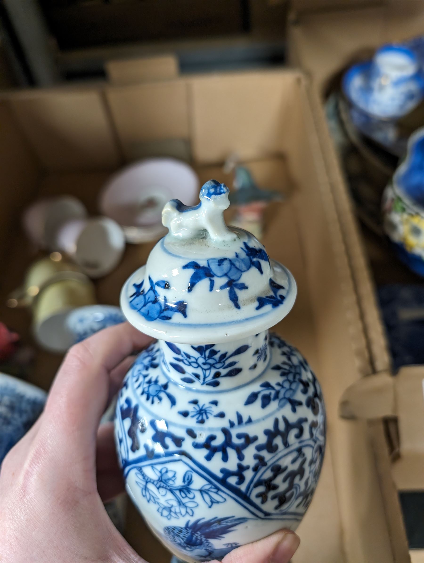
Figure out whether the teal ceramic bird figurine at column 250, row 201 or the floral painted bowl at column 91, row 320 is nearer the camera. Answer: The floral painted bowl.
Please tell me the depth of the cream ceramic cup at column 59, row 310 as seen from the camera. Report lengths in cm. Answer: 63.3 centimetres.
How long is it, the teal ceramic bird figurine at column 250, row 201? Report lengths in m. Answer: 0.090 metres.
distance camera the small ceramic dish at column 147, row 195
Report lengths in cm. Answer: 78.5 centimetres.
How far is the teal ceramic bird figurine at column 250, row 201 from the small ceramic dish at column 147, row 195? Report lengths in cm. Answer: 14.9 centimetres.
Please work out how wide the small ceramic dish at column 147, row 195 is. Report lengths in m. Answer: 0.123 metres.
